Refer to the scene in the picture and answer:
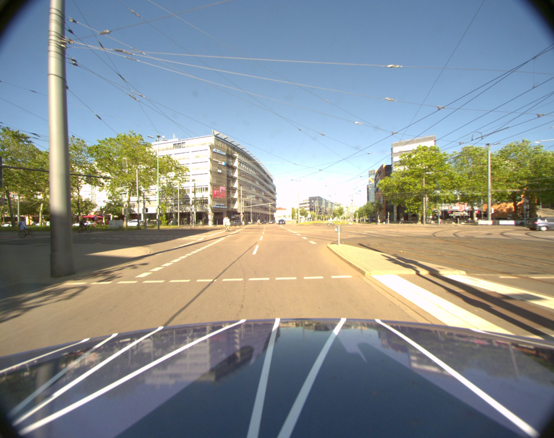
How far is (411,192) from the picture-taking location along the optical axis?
50.8 metres

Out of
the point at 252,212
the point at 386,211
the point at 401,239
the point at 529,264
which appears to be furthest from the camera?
the point at 386,211

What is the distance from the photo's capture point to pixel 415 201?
52.0 metres

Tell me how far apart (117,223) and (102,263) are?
2787 centimetres

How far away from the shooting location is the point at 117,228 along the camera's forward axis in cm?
2991

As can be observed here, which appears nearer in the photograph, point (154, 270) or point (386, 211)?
point (154, 270)

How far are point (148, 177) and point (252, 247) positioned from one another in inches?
1449

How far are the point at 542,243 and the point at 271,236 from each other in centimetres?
1770

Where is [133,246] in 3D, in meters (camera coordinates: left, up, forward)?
(10.12, -1.75, 13.59)

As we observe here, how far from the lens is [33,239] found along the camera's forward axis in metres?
18.0

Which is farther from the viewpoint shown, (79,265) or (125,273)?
(79,265)

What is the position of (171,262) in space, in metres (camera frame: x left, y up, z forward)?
(4.45, -1.72, 8.10)

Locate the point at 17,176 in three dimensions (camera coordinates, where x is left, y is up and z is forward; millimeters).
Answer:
(39420, 6711, 29476)

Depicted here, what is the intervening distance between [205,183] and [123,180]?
62.4 feet

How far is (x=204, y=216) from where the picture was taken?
5639 cm

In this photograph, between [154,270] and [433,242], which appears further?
[433,242]

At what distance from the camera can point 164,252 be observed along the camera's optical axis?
10776 millimetres

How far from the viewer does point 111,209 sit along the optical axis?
54007 mm

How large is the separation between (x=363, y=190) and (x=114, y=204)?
222 ft

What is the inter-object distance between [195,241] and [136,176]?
102 ft

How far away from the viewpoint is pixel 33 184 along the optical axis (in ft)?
96.1

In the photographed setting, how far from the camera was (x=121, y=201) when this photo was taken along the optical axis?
56.2m

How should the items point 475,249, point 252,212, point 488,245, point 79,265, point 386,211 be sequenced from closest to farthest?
point 79,265 → point 475,249 → point 488,245 → point 252,212 → point 386,211
